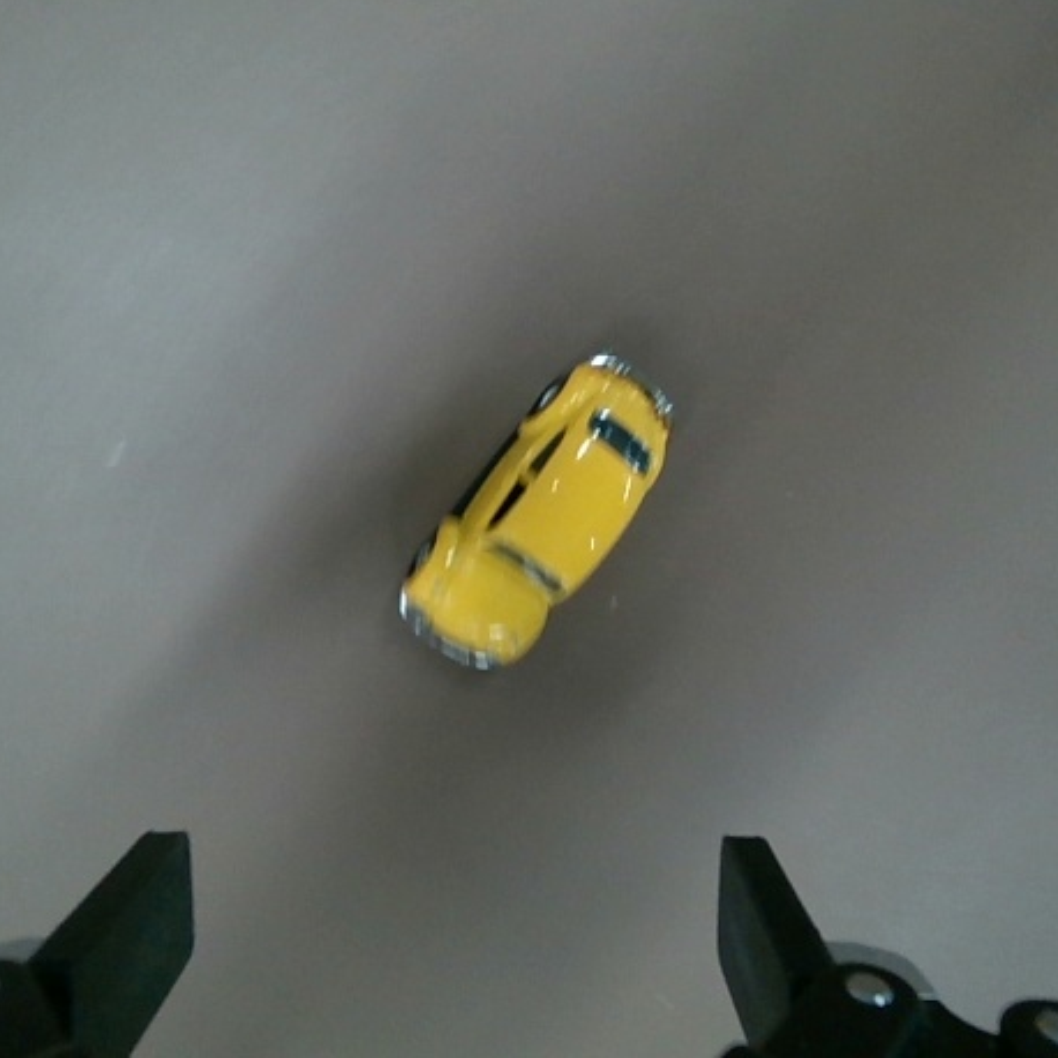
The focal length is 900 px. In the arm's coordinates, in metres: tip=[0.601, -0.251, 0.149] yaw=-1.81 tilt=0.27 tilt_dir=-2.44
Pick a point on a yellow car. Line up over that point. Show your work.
Yellow car: pixel (541, 516)
Spot straight below the gripper: (388, 590)
Offset right in the image ≈ 0.047 m
Offset up in the image ≈ 0.031 m
Image right, in the arm's axes = (cos(yaw), sin(yaw)) = (cos(-1.81), sin(-1.81)) = (-0.237, -0.972)
Image up, in the arm's axes = (-sin(yaw), cos(yaw)) = (0.972, -0.237)
Move = offset right * image right + offset up * image up = 0.047 * (-0.237, -0.972) + 0.031 * (0.972, -0.237) = (0.019, -0.053) m
New position = tip + move = (0.601, -0.251) + (0.019, -0.053) = (0.620, -0.304) m
Distance to move = sqrt(0.019^2 + (-0.053)^2) = 0.056 m
Lined up before the move (within 0.02 m)? 0.056 >= 0.02, so no
